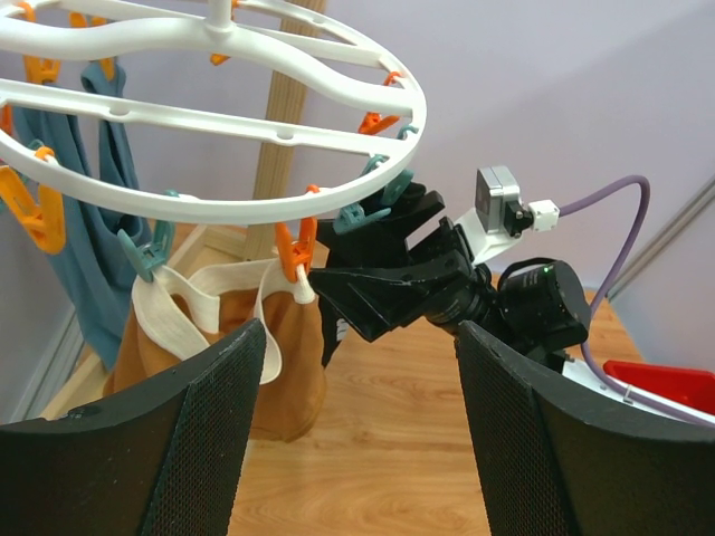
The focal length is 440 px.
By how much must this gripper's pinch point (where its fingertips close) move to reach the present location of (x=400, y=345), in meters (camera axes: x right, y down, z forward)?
(0.065, 0.115, 0.645)

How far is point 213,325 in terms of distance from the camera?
30.0 centimetres

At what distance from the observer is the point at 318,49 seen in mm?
394

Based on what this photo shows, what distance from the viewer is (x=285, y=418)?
0.351 metres

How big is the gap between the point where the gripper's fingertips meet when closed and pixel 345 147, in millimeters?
180

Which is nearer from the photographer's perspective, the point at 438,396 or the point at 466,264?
the point at 466,264

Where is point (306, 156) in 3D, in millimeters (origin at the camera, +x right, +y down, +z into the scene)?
(-110, -214, 815)

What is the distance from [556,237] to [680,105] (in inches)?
13.44

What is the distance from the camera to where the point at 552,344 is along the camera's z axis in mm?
356

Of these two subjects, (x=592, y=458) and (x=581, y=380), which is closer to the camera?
(x=592, y=458)

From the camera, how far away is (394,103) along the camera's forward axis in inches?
13.84

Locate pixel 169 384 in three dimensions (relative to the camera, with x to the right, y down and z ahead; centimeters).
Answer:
(-4.0, 2.3, 8.9)

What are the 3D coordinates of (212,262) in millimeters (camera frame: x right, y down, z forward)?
(-276, -15, 790)

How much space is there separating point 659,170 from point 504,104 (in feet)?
1.315

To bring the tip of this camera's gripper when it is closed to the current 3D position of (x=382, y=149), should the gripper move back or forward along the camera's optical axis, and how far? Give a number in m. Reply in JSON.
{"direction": "forward", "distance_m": 0.154}

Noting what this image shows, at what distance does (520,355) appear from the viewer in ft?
0.359

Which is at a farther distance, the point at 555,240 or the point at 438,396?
the point at 555,240

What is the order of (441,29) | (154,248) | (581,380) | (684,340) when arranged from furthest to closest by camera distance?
(684,340), (441,29), (581,380), (154,248)

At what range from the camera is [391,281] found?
0.315m

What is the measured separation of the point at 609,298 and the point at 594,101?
58.3 centimetres

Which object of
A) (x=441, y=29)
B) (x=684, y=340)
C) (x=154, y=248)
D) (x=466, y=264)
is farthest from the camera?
(x=684, y=340)

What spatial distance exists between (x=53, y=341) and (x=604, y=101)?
985 mm

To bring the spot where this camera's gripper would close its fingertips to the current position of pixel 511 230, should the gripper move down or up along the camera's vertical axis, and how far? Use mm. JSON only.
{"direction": "up", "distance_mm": 51}

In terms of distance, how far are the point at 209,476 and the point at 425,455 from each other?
2.040 ft

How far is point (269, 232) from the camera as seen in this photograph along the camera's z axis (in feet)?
2.456

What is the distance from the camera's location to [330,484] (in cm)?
58.5

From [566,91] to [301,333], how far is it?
706 mm
